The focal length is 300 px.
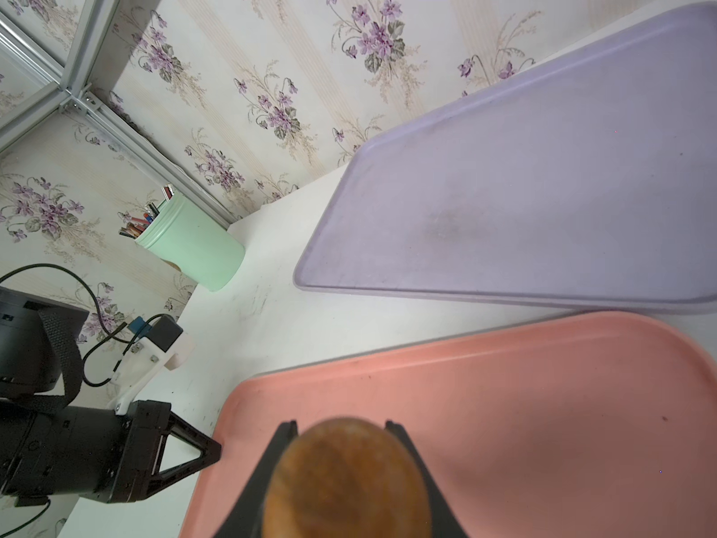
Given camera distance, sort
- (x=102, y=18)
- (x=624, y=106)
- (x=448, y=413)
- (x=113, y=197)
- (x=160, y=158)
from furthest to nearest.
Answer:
(x=160, y=158) → (x=113, y=197) → (x=102, y=18) → (x=624, y=106) → (x=448, y=413)

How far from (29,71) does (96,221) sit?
0.878ft

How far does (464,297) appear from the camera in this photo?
0.25m

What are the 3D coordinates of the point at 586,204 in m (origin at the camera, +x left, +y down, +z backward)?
(-0.167, -0.045, -0.237)

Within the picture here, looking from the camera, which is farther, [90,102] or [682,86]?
[90,102]

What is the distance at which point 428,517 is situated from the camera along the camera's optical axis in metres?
0.06

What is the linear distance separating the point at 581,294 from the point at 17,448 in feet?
1.26

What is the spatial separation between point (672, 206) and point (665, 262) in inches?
1.54

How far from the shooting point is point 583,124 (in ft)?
0.91

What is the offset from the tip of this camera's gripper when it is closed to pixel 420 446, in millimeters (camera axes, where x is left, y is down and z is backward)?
(-47, 60, -111)

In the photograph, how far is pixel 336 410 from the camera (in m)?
0.26

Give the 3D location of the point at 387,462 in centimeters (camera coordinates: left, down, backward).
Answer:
(-0.6, 3.9, -6.6)

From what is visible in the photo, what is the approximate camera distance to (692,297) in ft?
0.58

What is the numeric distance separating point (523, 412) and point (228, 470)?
0.27 metres

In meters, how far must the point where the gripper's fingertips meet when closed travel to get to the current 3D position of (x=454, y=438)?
0.13

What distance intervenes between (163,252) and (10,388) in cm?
33.3

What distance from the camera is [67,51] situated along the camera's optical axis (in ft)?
1.67

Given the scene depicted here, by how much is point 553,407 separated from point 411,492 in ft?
0.50

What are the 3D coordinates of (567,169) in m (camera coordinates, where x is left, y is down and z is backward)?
(-0.170, -0.076, -0.262)

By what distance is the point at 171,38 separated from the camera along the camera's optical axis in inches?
18.65

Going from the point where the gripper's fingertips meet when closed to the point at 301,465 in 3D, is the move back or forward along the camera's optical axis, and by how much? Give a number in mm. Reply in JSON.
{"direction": "back", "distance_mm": 32}

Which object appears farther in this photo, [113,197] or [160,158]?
[160,158]

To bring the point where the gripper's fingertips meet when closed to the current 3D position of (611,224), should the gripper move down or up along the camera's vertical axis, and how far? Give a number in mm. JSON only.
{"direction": "up", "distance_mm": 78}

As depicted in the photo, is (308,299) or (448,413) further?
(308,299)

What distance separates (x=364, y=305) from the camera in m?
0.31

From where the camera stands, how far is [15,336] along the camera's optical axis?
0.19m

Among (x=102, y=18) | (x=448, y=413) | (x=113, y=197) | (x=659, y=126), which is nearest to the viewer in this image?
(x=448, y=413)
